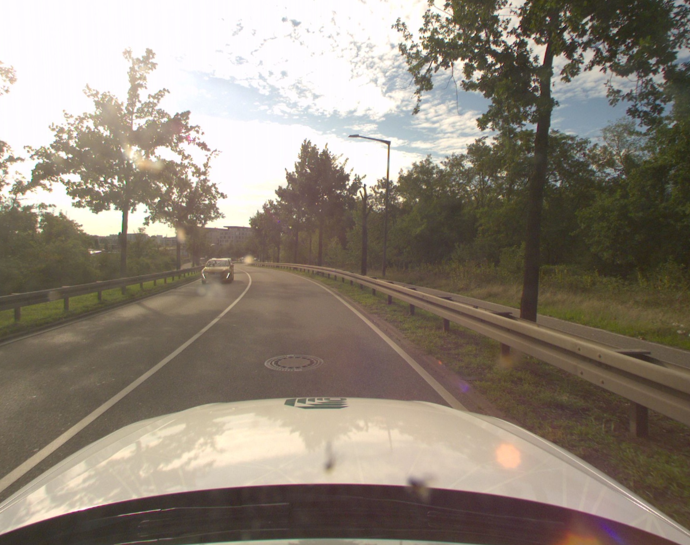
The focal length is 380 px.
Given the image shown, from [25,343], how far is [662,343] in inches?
448

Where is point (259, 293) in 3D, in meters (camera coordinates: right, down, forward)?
(-3.64, 0.85, 15.53)

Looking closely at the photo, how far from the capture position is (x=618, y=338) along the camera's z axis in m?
7.35

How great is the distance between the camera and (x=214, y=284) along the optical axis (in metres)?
21.2

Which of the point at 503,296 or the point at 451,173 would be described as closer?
the point at 503,296

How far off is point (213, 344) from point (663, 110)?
6.69 m

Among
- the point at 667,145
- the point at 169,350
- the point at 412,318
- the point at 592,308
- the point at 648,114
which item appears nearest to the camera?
the point at 648,114

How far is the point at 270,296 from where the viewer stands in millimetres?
14068

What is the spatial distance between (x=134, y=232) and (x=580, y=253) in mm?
42805

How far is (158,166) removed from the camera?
1488 cm

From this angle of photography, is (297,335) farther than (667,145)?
No

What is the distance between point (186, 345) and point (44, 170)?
10.8 m

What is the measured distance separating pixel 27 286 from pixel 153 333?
1049 cm

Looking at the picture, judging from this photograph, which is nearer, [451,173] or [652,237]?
[652,237]

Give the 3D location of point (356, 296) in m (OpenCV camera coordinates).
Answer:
(0.30, 0.78, 12.93)

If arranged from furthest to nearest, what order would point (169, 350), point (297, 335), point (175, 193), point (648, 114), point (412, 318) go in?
point (175, 193) > point (412, 318) > point (297, 335) > point (169, 350) > point (648, 114)

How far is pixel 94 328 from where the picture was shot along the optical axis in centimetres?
824

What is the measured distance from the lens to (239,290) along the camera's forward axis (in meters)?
17.2

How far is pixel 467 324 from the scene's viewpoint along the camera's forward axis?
5.51 metres

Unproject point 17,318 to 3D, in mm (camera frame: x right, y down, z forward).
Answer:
(-7796, 1085, 8373)

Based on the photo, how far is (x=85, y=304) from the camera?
11.4m

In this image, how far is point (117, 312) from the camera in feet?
34.5

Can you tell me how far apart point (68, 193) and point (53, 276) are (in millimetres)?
4708
